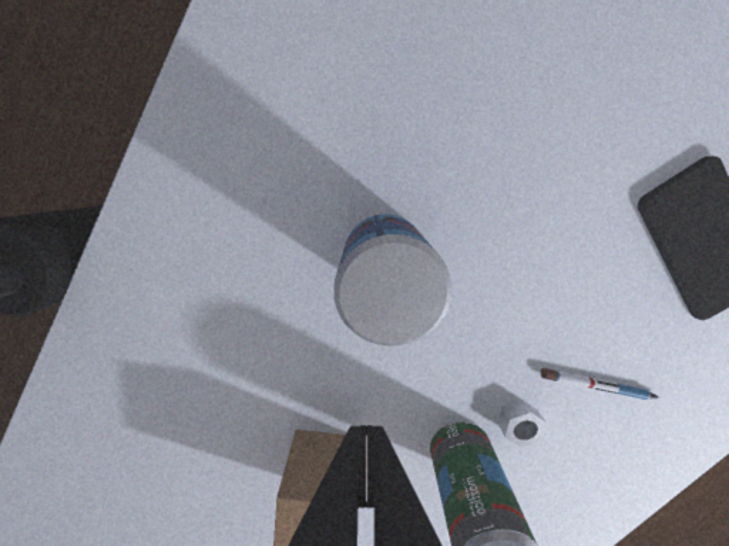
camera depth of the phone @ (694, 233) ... 29 centimetres
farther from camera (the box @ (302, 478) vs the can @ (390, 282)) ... the box
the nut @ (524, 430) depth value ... 36 centimetres
